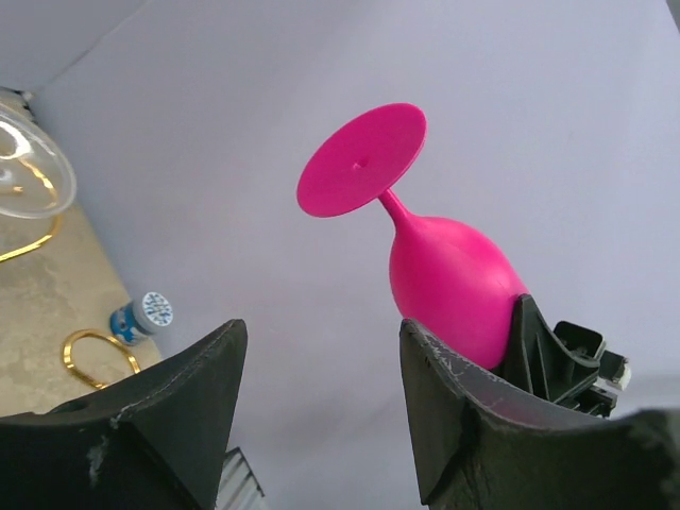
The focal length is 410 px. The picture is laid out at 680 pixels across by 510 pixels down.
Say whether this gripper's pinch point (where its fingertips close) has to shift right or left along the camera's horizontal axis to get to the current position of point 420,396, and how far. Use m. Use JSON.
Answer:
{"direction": "right", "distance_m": 0.028}

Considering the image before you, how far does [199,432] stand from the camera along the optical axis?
0.096 m

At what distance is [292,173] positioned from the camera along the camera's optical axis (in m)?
0.668

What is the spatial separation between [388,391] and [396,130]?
56.4cm

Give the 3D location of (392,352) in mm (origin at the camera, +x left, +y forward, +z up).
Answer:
(-77, 677, -153)

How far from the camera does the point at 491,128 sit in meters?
0.614

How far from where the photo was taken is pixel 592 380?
1.001ft

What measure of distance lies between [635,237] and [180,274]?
73.3 cm

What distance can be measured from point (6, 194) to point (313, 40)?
55.2cm

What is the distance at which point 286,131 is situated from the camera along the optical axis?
0.661 metres

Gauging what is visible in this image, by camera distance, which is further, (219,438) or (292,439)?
(292,439)

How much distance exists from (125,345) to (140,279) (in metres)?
0.145

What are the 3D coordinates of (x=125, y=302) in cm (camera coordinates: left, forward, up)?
(36.4, 68.1, -7.2)

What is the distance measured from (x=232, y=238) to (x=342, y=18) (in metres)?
0.388

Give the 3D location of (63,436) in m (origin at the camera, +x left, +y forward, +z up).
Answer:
(0.034, 0.049, -0.021)

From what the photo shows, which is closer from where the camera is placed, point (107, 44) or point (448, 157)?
point (448, 157)

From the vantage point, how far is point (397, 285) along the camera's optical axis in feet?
0.854

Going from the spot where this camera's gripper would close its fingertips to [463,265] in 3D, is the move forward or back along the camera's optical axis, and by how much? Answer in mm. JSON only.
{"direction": "forward", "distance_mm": 97}

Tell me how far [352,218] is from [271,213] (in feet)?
0.443

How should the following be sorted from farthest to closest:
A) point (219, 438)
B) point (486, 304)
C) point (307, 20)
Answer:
point (307, 20)
point (486, 304)
point (219, 438)

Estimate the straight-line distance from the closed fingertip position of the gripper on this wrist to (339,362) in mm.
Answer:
564

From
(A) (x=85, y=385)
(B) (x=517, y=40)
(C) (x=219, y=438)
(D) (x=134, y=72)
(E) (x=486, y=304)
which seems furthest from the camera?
(D) (x=134, y=72)

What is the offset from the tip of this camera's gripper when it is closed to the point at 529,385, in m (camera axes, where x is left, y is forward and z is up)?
(-0.124, 0.111, -0.055)

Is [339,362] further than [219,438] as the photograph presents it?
Yes

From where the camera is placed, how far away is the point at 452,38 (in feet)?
1.975

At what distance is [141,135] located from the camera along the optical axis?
0.707m

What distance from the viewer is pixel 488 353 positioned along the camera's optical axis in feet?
0.861
